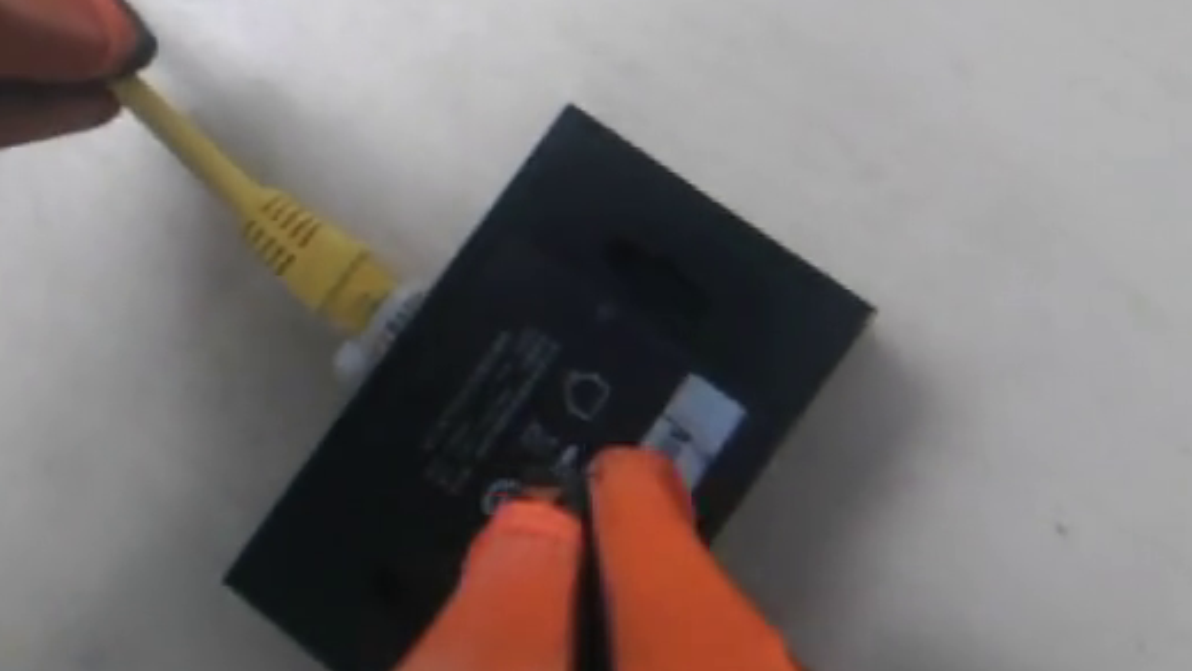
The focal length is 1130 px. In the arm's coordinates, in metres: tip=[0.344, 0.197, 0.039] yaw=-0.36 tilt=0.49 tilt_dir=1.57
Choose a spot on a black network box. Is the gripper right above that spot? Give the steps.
Black network box: pixel (628, 283)
Going straight down, the gripper lands at: (646, 507)
Error right in the image ≈ 0.000 m
Error up in the image ≈ 0.032 m
Image right, in the arm's axes = (cos(yaw), sin(yaw)) = (cos(-0.36), sin(-0.36)) = (0.936, -0.352)
Image up, in the arm's axes = (-sin(yaw), cos(yaw)) = (0.352, 0.936)
Move = error right · image right + error up · image up = 0.000 · (0.936, -0.352) + 0.032 · (0.352, 0.936) = (0.011, 0.030) m
New position = tip + move = (0.344, 0.197) + (0.011, 0.030) = (0.355, 0.227) m
Distance to move = √(0.011² + 0.030²) = 0.032 m
Lined up (within 0.02 m)? 0.032 ≥ 0.02, so no
